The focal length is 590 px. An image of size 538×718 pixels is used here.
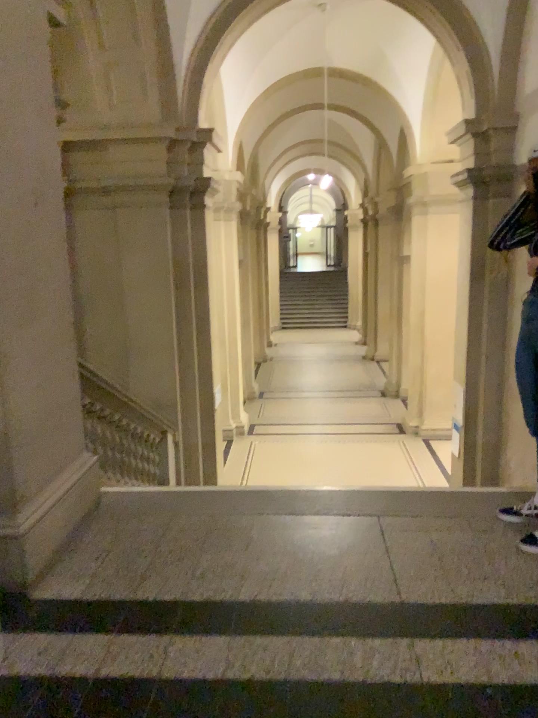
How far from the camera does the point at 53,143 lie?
2.67 meters

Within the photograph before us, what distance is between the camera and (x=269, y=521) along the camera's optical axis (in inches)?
110

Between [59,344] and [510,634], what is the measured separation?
2.11m

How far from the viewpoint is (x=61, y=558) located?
2484 mm

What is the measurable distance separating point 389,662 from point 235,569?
76cm

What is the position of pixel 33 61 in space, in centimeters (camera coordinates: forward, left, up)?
(243, 96, 119)

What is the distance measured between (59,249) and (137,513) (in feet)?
4.27

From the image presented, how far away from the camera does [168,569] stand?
2406mm

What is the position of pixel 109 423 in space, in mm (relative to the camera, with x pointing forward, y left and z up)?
(4633, 1240, -566)

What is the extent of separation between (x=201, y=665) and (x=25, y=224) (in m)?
1.72

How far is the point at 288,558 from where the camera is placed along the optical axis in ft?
8.11

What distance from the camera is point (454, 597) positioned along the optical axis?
2.17m

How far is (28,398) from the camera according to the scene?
2.35 m

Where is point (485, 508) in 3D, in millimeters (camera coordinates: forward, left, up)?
(2852, -1045, -753)

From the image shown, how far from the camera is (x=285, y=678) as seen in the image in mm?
1801

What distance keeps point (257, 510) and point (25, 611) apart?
116 cm

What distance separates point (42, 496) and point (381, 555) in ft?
4.69

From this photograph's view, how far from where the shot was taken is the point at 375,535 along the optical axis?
2.65 metres
